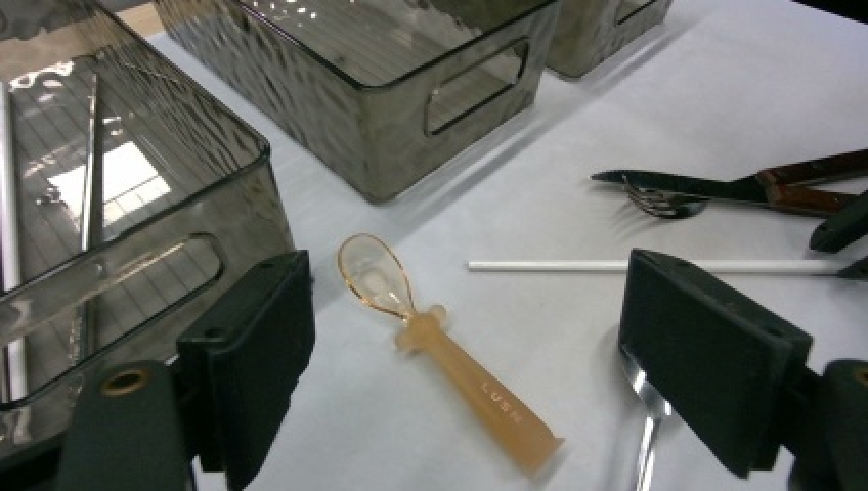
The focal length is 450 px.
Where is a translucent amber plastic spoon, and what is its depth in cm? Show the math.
Pixel: (369, 264)
Endpoints: (344, 245), (545, 461)
Apparent size = √((545 − 344)² + (461 − 245)²) = 295 px
Physical size ≈ 13.7 cm
Depth = focal length × physical size ÷ apparent size = 450 × 13.7 ÷ 295 = 20.9 cm
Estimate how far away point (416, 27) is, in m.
0.359
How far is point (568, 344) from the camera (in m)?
0.206
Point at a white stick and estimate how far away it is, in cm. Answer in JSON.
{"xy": [766, 266], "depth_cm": 23.6}
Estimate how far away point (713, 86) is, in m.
0.337
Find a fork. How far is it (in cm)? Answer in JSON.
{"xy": [668, 205], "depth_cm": 25.9}
